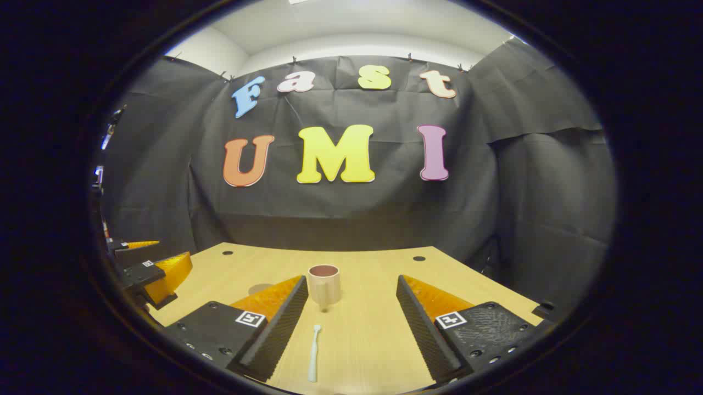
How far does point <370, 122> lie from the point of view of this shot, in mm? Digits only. 781
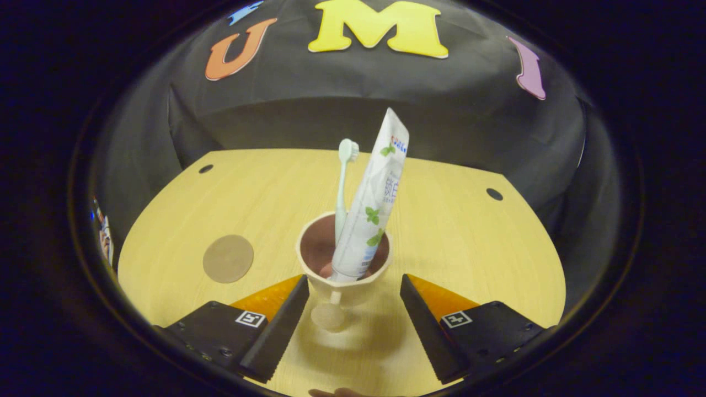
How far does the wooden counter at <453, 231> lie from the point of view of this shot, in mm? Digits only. 260
